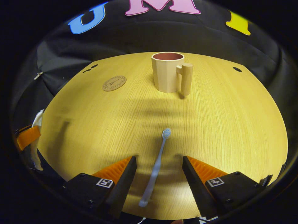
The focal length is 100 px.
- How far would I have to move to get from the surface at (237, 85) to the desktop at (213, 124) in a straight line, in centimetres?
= 21.7
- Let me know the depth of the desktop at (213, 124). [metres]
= 0.164
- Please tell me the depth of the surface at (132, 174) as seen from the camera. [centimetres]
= 11.1
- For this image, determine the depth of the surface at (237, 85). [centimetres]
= 22.3
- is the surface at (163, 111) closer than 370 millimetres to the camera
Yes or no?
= Yes.
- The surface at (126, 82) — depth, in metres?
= 0.303
